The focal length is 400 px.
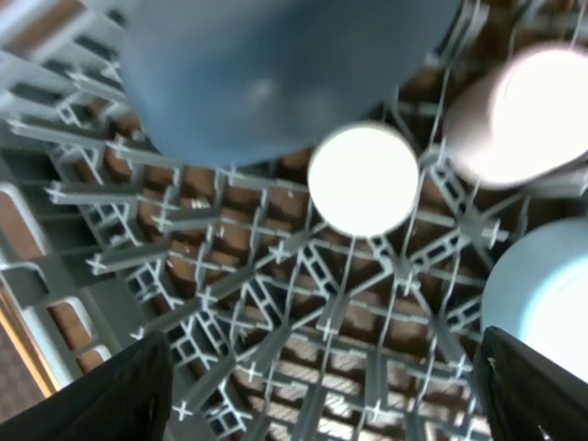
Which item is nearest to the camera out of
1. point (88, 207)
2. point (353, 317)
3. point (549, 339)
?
point (549, 339)

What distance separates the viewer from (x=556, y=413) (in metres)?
0.062

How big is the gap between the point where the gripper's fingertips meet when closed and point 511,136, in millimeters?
160

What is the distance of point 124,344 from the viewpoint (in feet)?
0.987

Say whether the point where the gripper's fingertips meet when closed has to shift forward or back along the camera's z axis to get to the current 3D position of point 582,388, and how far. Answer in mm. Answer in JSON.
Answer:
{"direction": "back", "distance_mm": 33}

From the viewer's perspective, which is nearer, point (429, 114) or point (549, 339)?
point (549, 339)

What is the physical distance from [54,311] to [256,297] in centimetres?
13.9

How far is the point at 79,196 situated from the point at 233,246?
0.381 feet

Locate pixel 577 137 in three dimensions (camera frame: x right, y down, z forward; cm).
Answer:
(13.7, -4.0, 18.3)

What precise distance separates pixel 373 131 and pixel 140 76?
0.386ft

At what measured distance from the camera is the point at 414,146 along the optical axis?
0.291m

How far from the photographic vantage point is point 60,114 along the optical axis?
0.346m

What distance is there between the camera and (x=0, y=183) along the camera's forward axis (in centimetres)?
29.5

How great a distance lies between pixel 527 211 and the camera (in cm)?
27.9

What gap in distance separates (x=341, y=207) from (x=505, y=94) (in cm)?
9.9

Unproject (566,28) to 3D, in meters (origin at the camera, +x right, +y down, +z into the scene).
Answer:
(0.188, -0.133, 0.261)

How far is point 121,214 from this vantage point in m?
0.339

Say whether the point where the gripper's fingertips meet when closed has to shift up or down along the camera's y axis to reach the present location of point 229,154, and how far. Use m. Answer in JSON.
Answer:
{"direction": "up", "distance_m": 0.066}

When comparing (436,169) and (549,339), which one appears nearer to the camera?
(549,339)

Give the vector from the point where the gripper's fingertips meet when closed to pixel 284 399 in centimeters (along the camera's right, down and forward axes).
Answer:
(-1.3, 11.2, 23.1)

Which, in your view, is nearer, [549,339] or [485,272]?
[549,339]

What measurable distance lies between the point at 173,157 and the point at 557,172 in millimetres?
253

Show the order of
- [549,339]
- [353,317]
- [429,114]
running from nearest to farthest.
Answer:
[549,339] < [429,114] < [353,317]

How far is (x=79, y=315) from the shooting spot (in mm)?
292

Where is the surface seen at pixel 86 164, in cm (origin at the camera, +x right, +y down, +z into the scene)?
(-17.9, -4.8, 35.3)

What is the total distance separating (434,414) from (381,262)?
12.5 centimetres

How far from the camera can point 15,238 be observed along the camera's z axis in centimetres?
32.7
